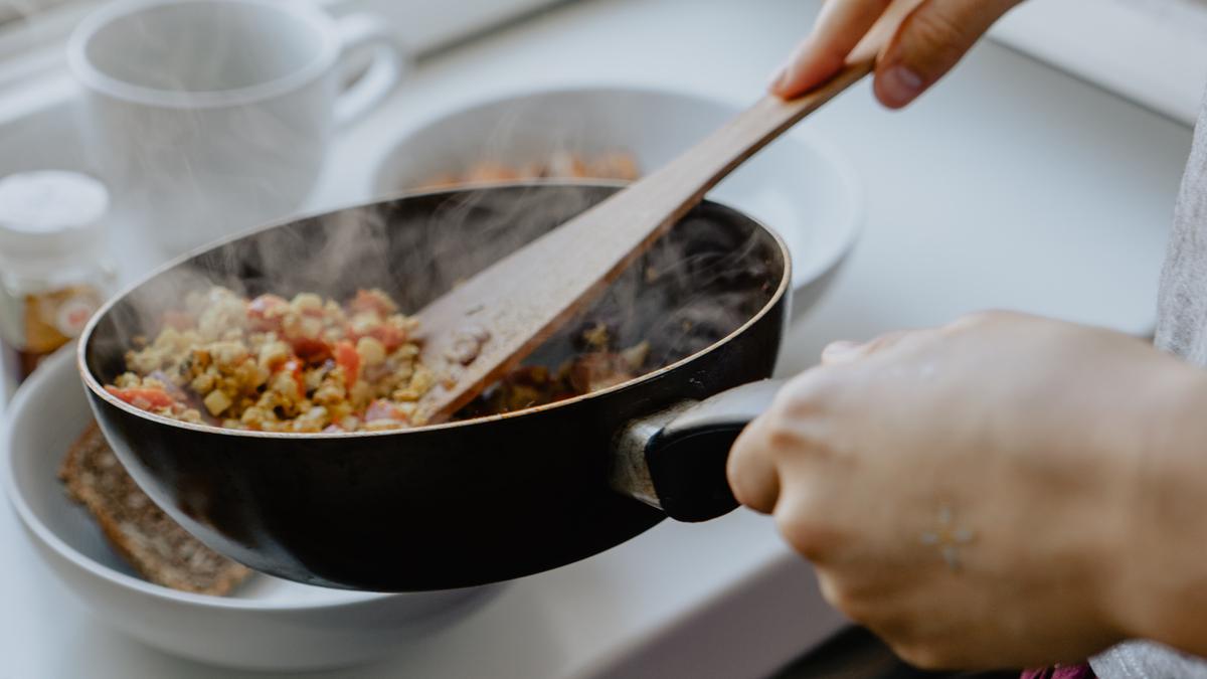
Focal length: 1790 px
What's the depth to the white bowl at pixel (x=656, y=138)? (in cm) 84.1 cm
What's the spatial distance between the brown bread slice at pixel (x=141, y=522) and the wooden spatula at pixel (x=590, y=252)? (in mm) 190 mm
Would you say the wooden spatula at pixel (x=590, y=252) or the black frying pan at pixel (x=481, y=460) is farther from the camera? The wooden spatula
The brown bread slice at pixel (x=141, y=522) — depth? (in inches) 25.5 in
